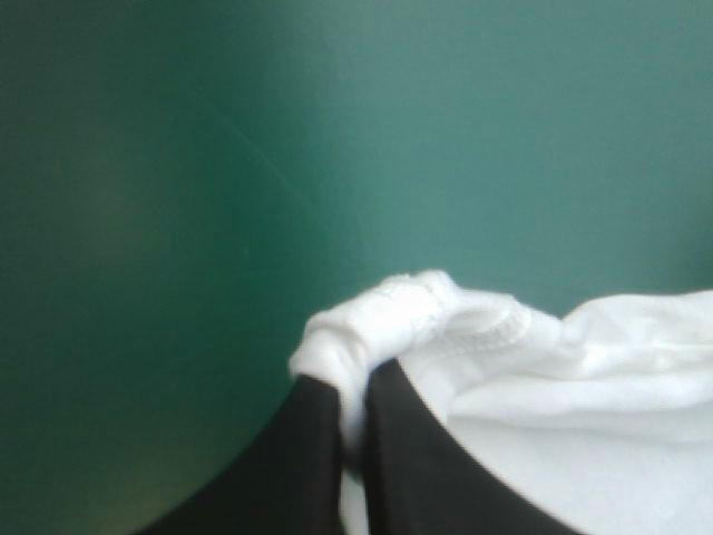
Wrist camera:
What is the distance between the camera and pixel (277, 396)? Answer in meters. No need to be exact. 0.23 meters or so.
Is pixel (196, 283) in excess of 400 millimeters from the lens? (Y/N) N
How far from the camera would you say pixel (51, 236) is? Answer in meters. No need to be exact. Close to 0.26 meters.
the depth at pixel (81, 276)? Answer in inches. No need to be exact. 10 inches, roughly.
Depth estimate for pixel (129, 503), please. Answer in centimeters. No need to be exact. The depth is 22 centimeters.
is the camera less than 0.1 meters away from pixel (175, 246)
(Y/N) N
